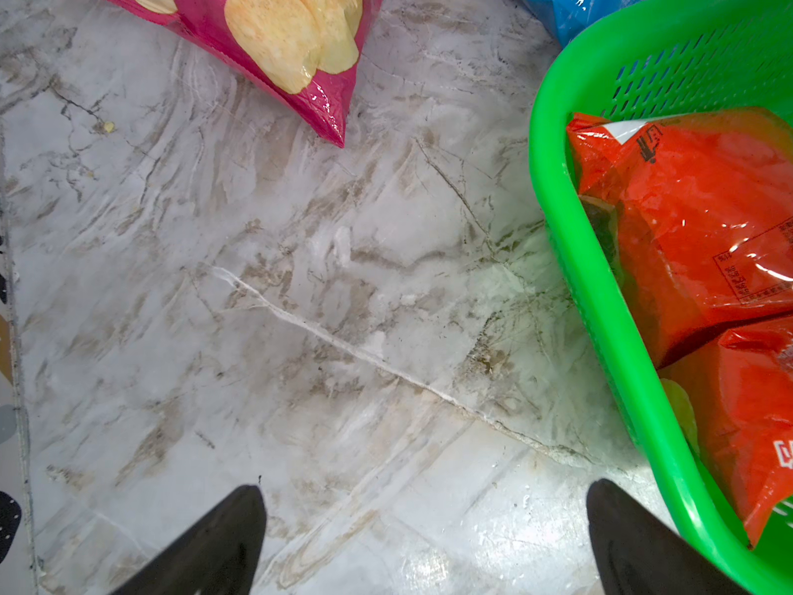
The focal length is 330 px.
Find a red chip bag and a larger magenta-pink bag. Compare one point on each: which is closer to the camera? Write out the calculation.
Red chip bag: at (735, 221), depth ≈ 14.5 cm
Larger magenta-pink bag: at (293, 44), depth ≈ 19.9 cm
Depths: 14.5 < 19.9
Answer: red chip bag
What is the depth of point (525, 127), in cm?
25.7
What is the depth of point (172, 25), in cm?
21.9
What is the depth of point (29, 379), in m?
0.24
